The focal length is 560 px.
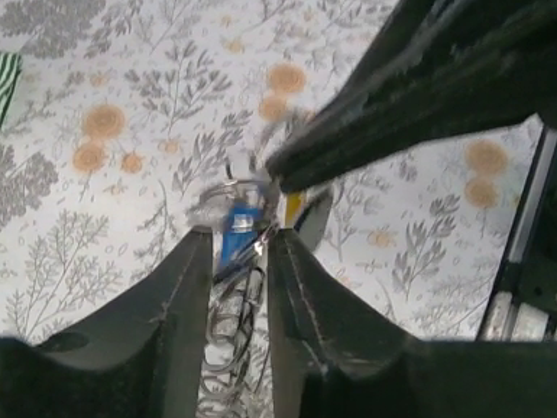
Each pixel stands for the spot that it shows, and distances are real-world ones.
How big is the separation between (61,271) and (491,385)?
448mm

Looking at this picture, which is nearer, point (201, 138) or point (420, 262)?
point (420, 262)

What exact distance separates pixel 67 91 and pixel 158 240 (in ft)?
0.61

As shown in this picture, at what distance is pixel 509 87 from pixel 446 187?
412 millimetres

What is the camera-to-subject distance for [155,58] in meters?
0.56

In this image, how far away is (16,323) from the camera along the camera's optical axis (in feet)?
1.37

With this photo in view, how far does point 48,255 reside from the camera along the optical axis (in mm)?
446

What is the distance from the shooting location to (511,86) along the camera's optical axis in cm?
10.8

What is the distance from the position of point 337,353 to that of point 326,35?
0.56 meters

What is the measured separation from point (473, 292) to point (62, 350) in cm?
43.4

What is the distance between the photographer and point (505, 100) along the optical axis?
0.11 metres

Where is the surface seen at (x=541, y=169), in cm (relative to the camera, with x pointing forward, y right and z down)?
(52.2, 24.0, -3.6)

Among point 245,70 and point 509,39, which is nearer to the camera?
point 509,39

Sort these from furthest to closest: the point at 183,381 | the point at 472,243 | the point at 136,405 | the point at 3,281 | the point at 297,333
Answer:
the point at 472,243, the point at 3,281, the point at 183,381, the point at 297,333, the point at 136,405

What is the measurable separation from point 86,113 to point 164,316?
0.47 m

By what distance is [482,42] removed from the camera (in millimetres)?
107

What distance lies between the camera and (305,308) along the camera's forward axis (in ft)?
0.30

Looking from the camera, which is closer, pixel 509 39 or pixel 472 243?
pixel 509 39

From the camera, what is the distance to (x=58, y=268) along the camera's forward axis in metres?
0.44

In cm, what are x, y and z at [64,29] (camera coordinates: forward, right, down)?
(56.5, -22.4, -18.8)

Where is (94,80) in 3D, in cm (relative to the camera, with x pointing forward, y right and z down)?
(53.5, -18.0, -12.6)

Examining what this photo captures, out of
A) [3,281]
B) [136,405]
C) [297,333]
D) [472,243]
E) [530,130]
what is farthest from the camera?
[530,130]

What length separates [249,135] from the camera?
51.8 cm
